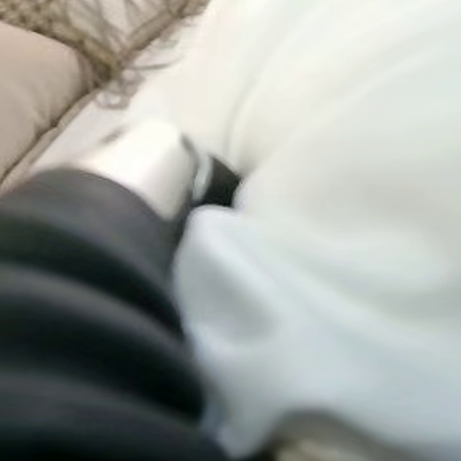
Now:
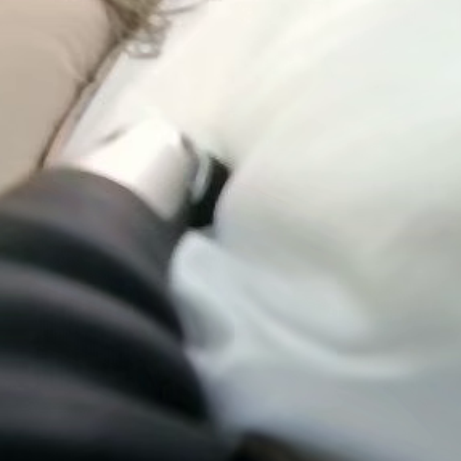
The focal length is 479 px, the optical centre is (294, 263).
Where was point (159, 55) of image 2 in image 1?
[129, 104]
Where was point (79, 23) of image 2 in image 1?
[49, 70]
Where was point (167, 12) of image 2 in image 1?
[142, 67]
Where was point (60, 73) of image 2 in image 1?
[21, 116]
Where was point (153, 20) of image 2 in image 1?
[127, 73]
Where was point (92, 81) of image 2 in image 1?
[55, 126]
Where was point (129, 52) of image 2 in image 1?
[97, 102]
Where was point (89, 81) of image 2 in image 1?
[51, 126]
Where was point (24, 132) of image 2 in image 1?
out of view
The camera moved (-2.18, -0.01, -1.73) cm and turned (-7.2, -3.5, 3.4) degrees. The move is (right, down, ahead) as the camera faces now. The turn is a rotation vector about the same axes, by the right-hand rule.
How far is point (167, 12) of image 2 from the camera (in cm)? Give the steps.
Same point in image 1: (142, 67)
Lens distortion: small
With the camera's turn undone = (142, 67) rotated by (7.2, 3.5, -3.4) degrees = (152, 6)
Disparity in x = 152 − 167 = -15 px
Pixels from centre = 152 − 294 = -142 px
Depth = (focal length × move right − pixels from centre × move ahead) / disparity = (479 × (-2.18) − (-142) × (-1.73)) / (-15) = (-1044.22 − 245.66) / (-15) = -1289.88 / (-15) = 86.0 cm
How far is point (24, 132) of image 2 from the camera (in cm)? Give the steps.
Same point in image 1: out of view, so can't triangulate
Depth by eye ≈ 66.2 cm
